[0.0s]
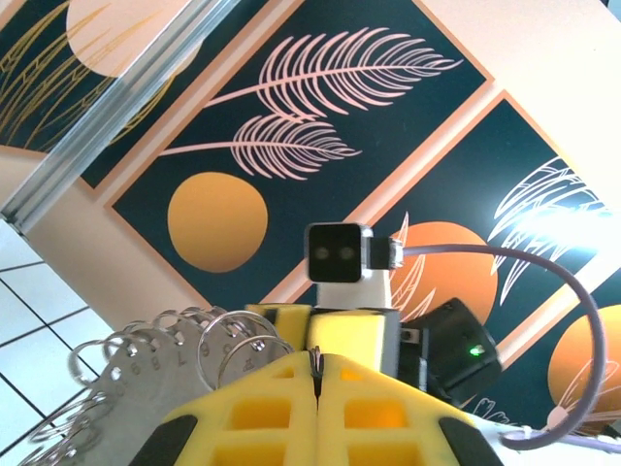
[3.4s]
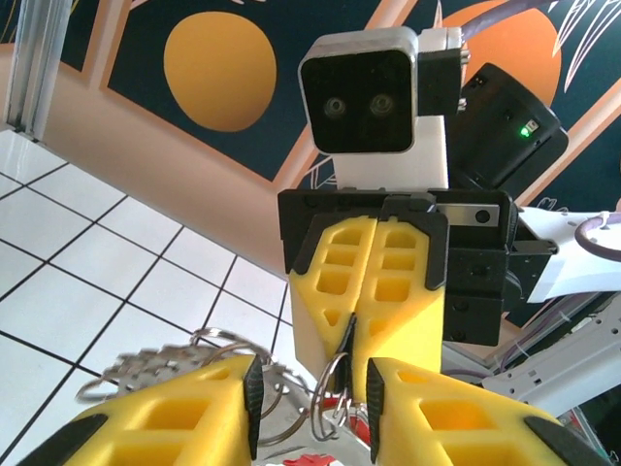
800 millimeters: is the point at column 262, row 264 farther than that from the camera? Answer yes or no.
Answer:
no
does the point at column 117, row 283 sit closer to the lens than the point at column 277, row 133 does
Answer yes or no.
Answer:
yes
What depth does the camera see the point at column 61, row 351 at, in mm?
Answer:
385 millimeters
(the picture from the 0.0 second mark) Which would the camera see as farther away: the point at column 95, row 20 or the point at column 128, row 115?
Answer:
the point at column 128, row 115
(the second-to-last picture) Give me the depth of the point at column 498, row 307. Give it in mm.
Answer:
672 millimeters
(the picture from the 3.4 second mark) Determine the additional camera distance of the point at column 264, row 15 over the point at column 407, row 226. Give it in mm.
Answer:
408 millimeters
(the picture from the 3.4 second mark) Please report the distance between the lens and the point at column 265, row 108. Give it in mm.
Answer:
618 millimeters
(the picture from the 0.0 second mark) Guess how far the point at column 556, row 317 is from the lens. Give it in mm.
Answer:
669 millimeters
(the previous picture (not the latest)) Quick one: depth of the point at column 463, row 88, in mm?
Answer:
637 millimeters
